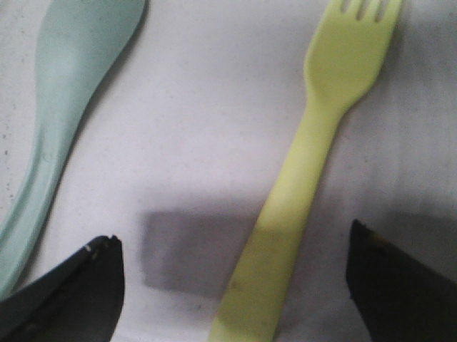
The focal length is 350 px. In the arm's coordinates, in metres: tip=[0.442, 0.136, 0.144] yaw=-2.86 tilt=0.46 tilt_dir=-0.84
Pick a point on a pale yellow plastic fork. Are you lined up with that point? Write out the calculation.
Pale yellow plastic fork: at (350, 44)
Spot straight below the gripper: (242, 251)
Offset right in the picture ≈ 0.040 m
Offset up in the picture ≈ 0.072 m
Picture right, in the arm's axes = (cos(yaw), sin(yaw)) = (cos(-2.86), sin(-2.86)) = (-0.961, -0.278)
Picture up, in the arm's axes = (-sin(yaw), cos(yaw)) = (0.278, -0.961)
Move = offset right × picture right + offset up × picture up = 0.040 × (-0.961, -0.278) + 0.072 × (0.278, -0.961) = (-0.018, -0.080) m
Goal = tip + move = (0.442, 0.136) + (-0.018, -0.080) = (0.424, 0.056) m
Distance to move = √((-0.018)² + (-0.080)²) = 0.082 m
Lined up (within 0.02 m)? 0.082 ≥ 0.02, so no
